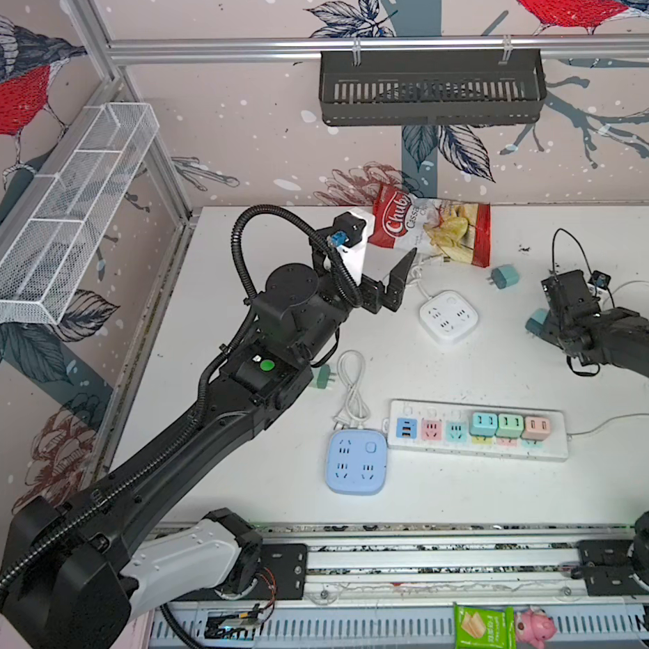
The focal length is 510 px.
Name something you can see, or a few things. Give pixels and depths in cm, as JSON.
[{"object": "green charger plug", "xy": [510, 426], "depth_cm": 81.9}, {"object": "pink charger plug", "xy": [537, 427], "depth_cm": 81.8}, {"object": "blue strip coiled cable", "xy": [356, 409], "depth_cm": 90.3}]
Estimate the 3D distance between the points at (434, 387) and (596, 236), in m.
0.538
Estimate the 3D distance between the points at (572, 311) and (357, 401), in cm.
41.3
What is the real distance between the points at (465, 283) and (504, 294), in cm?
8.5
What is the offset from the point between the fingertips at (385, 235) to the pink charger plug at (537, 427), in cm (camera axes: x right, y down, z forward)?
24.3, 30.7, 10.6
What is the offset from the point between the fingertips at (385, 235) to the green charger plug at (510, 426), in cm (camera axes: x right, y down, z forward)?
19.9, 30.5, 10.7
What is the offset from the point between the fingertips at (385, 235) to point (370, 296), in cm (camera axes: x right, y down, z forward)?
-1.7, 7.9, -7.0
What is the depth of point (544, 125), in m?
1.118
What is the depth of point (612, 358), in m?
0.657
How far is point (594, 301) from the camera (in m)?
0.757
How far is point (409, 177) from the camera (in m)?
1.221
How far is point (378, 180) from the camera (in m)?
1.228
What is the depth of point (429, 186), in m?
1.237
